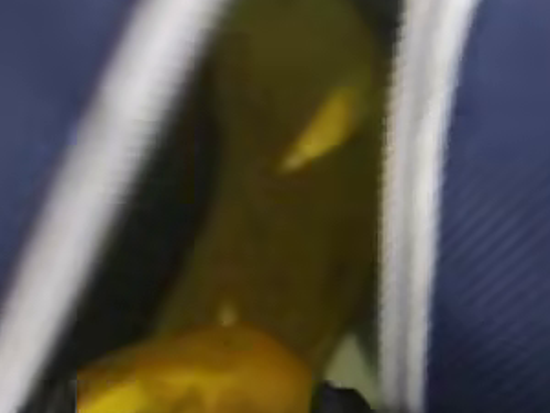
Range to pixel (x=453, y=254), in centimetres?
10.2 centimetres

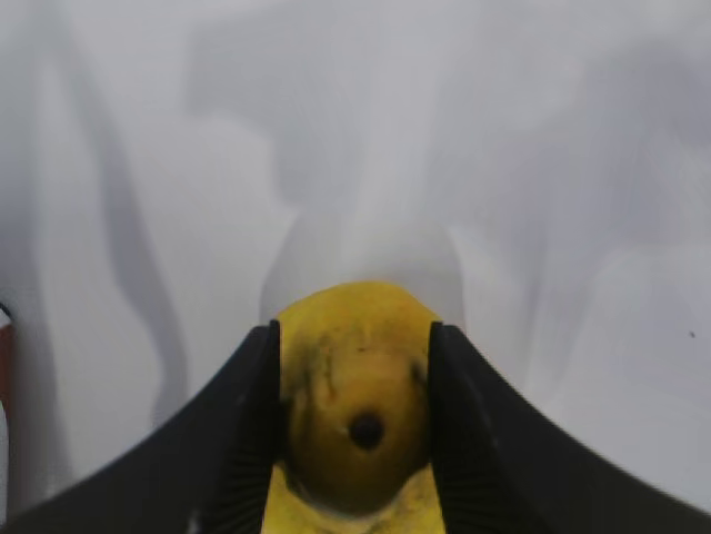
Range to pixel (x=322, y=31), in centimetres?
19.0 centimetres

